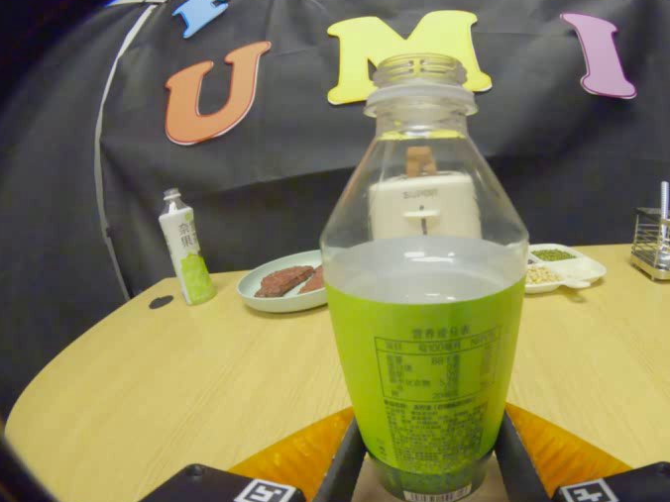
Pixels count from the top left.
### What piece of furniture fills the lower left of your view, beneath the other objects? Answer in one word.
Table

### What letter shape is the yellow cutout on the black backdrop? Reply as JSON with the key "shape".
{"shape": "M"}

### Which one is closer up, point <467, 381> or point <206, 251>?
Point <467, 381>.

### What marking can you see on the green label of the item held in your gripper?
It has a table of dark printed text in Chinese characters.

